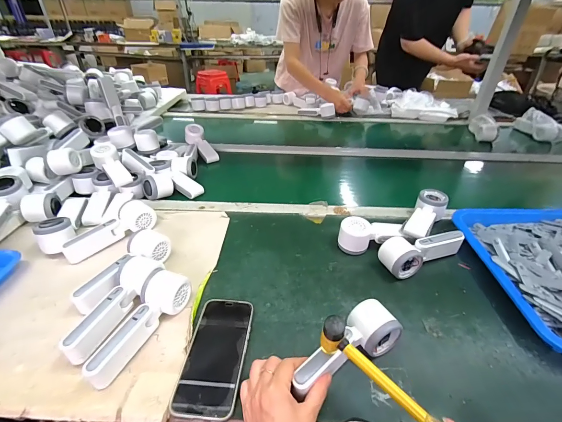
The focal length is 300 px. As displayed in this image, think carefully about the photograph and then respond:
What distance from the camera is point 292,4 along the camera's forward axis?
1270mm

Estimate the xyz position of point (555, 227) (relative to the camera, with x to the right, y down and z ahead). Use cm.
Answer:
(54.6, 3.3, 59.0)

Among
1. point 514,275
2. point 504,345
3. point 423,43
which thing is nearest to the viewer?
point 504,345

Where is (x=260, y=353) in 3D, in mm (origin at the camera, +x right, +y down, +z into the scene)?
(-29, 196, 408)

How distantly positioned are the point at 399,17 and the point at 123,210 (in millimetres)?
1759

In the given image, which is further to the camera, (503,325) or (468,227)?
(468,227)

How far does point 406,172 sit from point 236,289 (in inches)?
66.87

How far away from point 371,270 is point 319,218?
17.7cm

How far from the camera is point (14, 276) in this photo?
0.51m

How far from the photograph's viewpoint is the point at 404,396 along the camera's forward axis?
30.1cm

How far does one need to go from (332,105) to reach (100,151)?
2.992 ft

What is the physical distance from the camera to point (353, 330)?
39.4 centimetres

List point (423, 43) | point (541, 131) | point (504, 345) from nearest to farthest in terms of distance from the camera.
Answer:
point (504, 345), point (541, 131), point (423, 43)

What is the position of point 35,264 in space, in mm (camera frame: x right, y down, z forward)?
(-452, 98, 543)

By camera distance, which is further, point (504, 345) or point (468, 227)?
point (468, 227)

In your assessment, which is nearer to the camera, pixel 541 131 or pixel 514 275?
pixel 514 275

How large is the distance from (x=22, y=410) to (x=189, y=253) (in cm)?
29.5

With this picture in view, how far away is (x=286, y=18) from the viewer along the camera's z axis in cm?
128.7

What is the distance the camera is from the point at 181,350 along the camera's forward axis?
0.41m

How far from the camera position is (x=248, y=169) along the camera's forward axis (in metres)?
0.98

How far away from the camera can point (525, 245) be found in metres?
0.54

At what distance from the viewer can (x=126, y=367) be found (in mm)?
391

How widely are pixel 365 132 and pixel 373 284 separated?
3.186 ft
